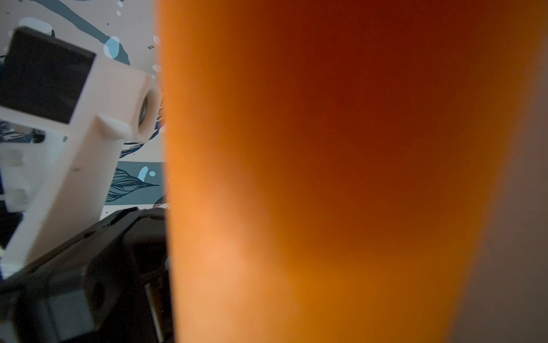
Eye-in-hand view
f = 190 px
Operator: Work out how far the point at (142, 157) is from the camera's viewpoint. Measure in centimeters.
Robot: 35.7 cm from the camera.
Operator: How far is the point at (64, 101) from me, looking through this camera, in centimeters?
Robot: Maybe 7.4 cm.
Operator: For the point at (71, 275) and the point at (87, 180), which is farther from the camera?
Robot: That would be the point at (87, 180).
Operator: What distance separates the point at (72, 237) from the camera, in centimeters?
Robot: Depth: 8.0 cm.
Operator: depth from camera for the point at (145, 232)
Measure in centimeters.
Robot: Estimated at 8.6 cm.
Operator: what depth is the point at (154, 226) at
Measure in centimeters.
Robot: I'd estimate 9.1 cm.
